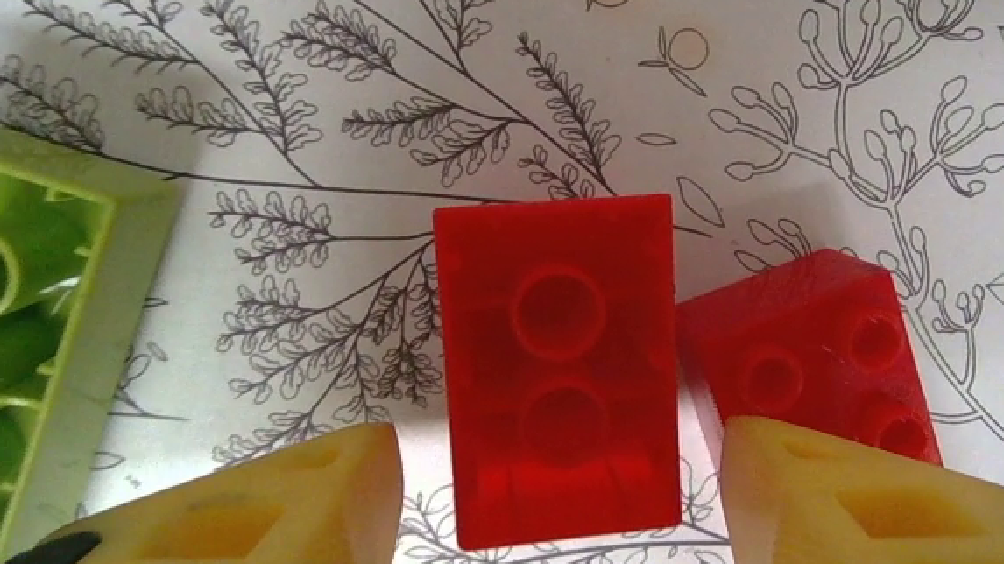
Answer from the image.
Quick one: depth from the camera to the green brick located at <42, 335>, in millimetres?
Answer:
97 mm.
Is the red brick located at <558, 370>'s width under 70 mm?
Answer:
Yes.
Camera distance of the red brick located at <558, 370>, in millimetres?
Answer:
94 mm.
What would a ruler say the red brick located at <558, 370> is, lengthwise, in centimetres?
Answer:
4.7 cm.
